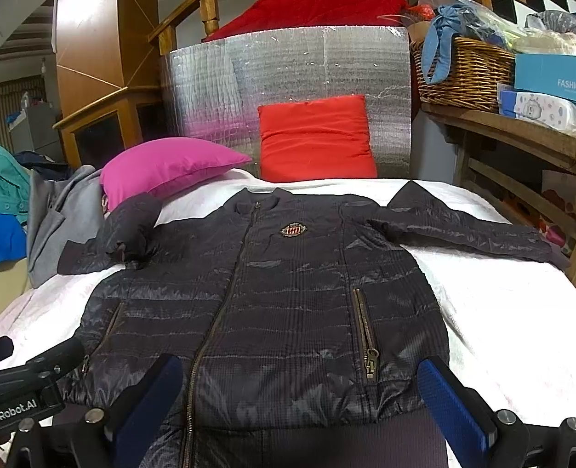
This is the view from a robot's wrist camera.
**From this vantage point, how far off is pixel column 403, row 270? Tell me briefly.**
Pixel column 403, row 270 sits about 12.8 inches away.

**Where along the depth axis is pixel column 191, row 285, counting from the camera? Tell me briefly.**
It's roughly 14.0 inches from the lens.

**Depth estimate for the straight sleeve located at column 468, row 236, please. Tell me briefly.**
The straight sleeve located at column 468, row 236 sits about 14.6 inches away.

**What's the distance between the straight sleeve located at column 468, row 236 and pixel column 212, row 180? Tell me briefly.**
That's roughly 25.1 inches.

